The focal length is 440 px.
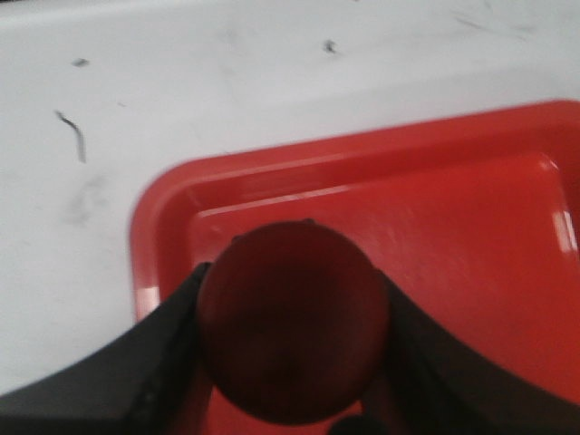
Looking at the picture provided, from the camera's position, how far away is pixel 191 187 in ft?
0.734

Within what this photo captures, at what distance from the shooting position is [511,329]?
0.243m

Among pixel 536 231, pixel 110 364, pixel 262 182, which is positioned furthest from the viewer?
pixel 536 231

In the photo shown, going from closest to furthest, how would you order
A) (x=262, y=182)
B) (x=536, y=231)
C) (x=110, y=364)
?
(x=110, y=364) → (x=262, y=182) → (x=536, y=231)

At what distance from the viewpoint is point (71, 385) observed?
0.066 metres

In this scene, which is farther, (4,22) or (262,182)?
(4,22)

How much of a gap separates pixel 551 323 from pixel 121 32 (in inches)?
11.68

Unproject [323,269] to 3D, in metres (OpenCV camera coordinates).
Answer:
(0.007, 0.015, 0.091)

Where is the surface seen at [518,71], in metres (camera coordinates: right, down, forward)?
(0.137, -0.076, 0.270)

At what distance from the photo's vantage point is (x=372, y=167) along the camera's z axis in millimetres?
238

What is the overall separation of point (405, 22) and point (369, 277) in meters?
0.225

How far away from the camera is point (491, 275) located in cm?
24.8

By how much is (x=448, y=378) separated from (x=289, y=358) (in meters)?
0.029

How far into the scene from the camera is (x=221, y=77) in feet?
0.868

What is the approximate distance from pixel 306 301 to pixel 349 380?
1.7 cm

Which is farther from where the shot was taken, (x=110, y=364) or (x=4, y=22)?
(x=4, y=22)

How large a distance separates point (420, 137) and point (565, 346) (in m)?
0.139

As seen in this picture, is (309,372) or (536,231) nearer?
(309,372)

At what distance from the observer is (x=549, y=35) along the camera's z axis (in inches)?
10.81

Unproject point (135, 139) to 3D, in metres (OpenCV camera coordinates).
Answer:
(-0.089, -0.034, 0.257)

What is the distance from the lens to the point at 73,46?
10.47 inches

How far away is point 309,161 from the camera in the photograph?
8.86 inches
